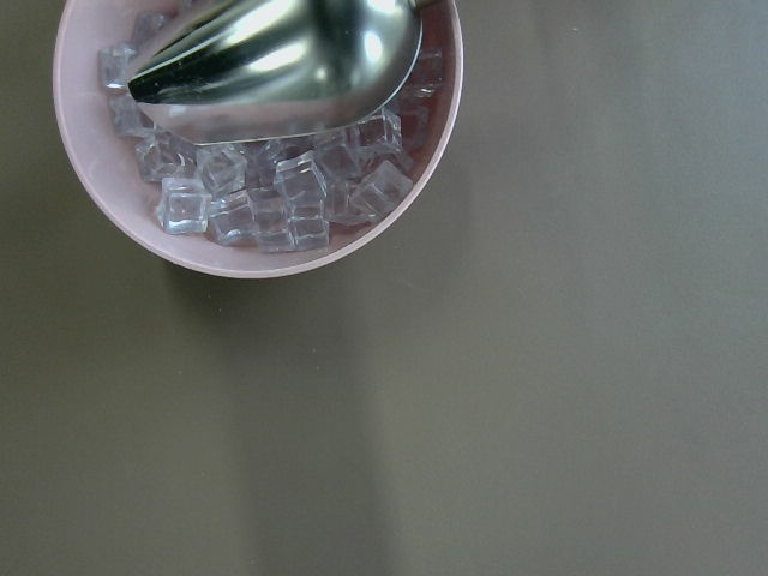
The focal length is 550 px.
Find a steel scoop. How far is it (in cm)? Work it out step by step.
Position in the image: (235, 71)
Endpoints: (131, 71), (409, 71)
Span in pixels = 409 − 131 = 278 px
Physical span ≈ 14.6 cm
Distance = focal length × physical span / span in pixels = 550 × 14.6 / 278 = 28.9 cm
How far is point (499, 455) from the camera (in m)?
0.354
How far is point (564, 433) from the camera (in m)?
0.352
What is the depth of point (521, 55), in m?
0.356
